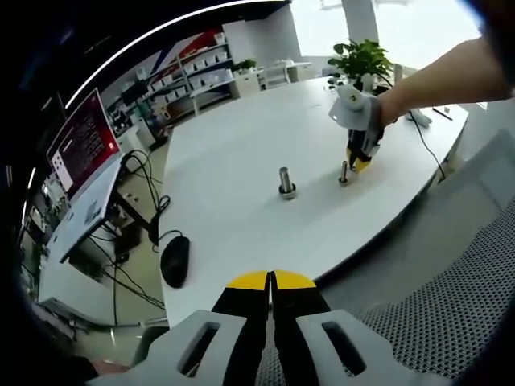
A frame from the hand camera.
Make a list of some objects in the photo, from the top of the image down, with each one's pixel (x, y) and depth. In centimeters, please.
green potted plant: [245, 66]; 264.6 cm
white cabinet: [303, 71]; 265.7 cm
white shelving unit: [180, 78]; 370.5 cm
white cabinet: [246, 84]; 254.7 cm
white cabinet: [144, 134]; 294.1 cm
white cabinet: [129, 141]; 234.9 cm
metal bolt: [343, 179]; 33.5 cm
white desk: [252, 183]; 40.7 cm
metal bolt: [287, 190]; 33.5 cm
black computer mouse: [175, 258]; 27.5 cm

